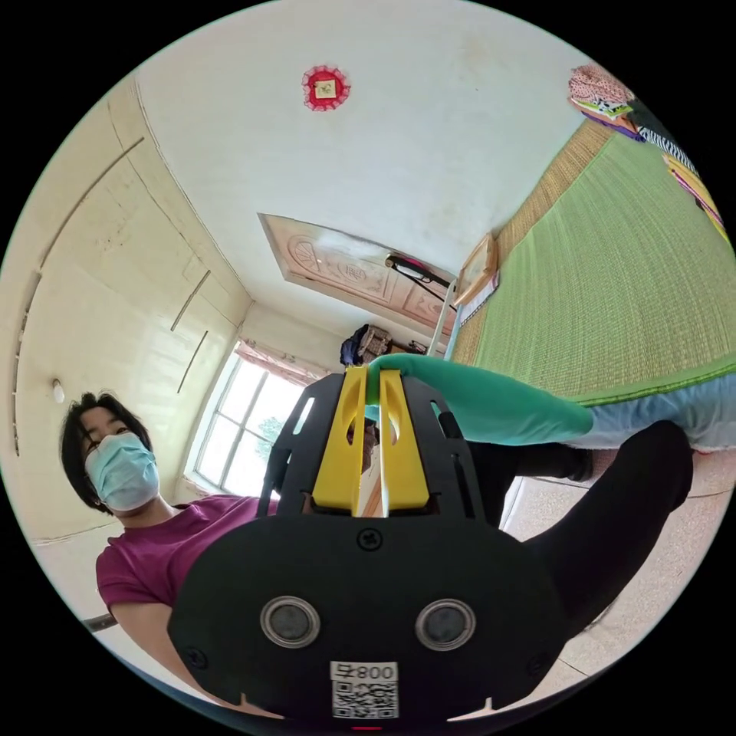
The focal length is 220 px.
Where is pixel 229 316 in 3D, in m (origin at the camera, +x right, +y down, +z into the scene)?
(-2.658, -1.058, 3.405)

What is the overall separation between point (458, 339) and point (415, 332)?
1.49 metres

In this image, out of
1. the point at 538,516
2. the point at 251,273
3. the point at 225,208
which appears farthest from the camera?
the point at 251,273

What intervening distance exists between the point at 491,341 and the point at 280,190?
75.80 inches

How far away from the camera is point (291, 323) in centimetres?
389.8

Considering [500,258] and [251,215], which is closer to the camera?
[500,258]

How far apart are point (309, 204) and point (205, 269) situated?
213.4 centimetres

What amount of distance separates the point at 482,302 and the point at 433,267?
29.91 inches

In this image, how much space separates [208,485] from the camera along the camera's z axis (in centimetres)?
335.5

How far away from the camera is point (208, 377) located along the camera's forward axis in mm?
3504

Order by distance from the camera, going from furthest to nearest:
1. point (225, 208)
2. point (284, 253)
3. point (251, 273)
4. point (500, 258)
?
1. point (251, 273)
2. point (284, 253)
3. point (225, 208)
4. point (500, 258)

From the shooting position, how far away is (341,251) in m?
1.93

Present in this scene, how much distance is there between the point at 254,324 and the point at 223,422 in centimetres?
211.0

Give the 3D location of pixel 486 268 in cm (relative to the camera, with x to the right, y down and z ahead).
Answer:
(60.9, -56.2, 98.7)

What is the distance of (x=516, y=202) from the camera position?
2.651 feet

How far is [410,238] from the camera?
1.45 m

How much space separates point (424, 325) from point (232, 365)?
12.353ft

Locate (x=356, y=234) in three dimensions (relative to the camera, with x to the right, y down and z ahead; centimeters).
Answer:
(-14.7, -118.2, 162.4)

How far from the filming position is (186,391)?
9.820 ft

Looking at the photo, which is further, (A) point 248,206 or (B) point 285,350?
(B) point 285,350

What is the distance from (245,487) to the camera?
3550 mm

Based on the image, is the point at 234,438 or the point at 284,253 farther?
the point at 234,438

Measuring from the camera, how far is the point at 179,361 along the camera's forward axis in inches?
101.64
